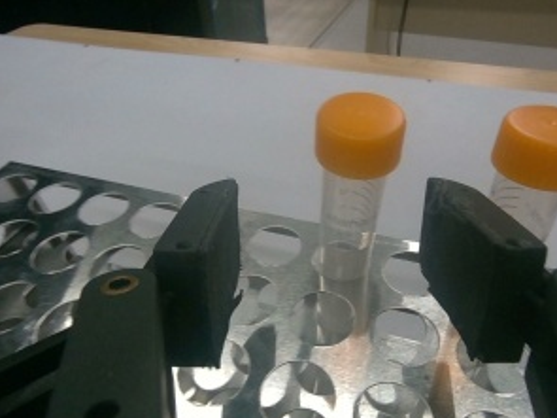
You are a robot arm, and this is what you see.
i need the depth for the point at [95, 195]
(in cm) 16.7
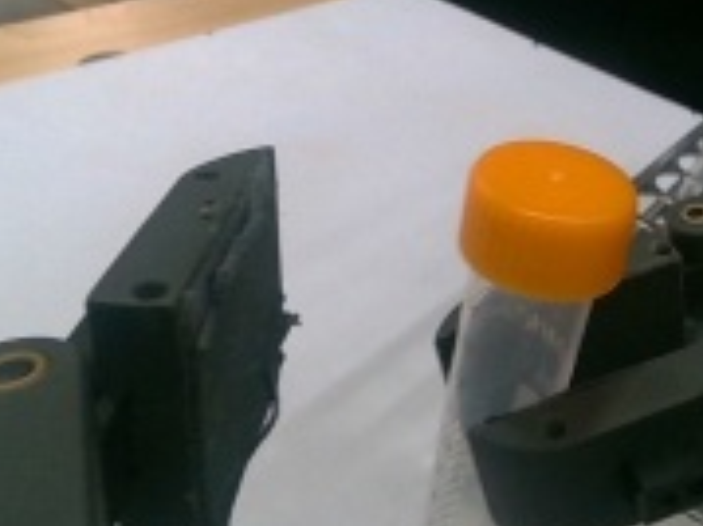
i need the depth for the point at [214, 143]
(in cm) 41.7
